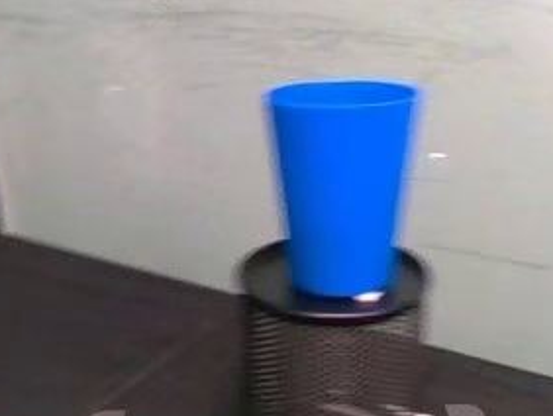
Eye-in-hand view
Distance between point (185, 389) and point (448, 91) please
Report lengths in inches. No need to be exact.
16in
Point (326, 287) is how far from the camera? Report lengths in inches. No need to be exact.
13in
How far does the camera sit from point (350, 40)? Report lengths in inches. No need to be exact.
29in
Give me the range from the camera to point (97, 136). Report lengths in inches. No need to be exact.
38in
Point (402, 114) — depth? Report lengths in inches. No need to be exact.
12in
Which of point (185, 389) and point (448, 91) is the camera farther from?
Point (448, 91)
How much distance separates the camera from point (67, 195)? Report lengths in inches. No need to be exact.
41in
